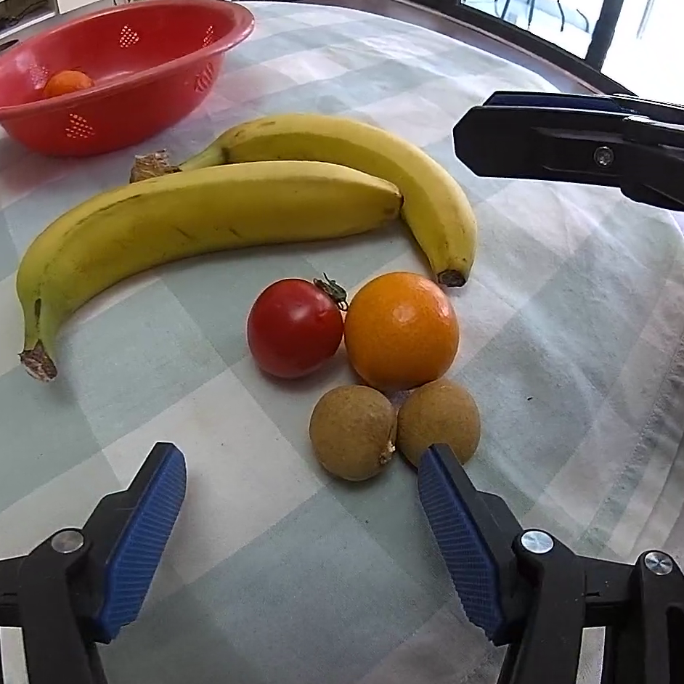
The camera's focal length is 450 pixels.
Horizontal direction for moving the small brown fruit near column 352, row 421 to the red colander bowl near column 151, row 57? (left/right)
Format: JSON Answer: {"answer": "left"}
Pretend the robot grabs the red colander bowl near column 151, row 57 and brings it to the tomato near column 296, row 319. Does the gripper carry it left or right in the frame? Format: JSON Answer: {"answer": "right"}
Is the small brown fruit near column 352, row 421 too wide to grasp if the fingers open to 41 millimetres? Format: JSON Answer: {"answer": false}
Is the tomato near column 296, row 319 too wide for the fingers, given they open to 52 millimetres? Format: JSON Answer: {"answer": false}
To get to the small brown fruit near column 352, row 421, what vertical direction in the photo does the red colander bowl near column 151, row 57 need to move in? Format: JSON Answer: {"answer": "down"}
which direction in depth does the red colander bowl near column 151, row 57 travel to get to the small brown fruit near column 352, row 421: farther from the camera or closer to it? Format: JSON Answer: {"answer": "closer"}
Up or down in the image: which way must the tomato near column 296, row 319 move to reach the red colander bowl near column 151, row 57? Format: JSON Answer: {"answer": "up"}
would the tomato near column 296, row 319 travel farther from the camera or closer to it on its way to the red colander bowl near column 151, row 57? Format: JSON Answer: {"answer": "farther"}
